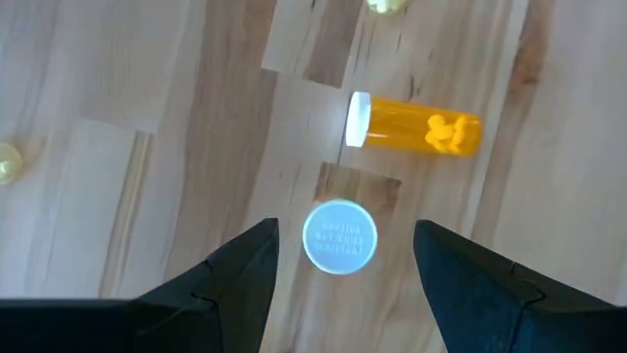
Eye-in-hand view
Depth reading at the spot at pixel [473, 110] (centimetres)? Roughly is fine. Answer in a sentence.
The camera is separated from the spot at pixel [473, 110] by 18 cm.
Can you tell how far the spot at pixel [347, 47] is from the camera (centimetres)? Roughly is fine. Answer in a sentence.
The camera's distance to the spot at pixel [347, 47] comes out to 18 cm.
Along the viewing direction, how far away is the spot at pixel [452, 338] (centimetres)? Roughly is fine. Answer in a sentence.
The z-distance from the camera to the spot at pixel [452, 338] is 8 cm.
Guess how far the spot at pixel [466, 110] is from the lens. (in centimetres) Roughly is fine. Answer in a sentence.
The depth of the spot at pixel [466, 110] is 18 cm.
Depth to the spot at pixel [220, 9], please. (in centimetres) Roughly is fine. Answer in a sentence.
Relative to the camera, the spot at pixel [220, 9] sits at a depth of 18 cm.
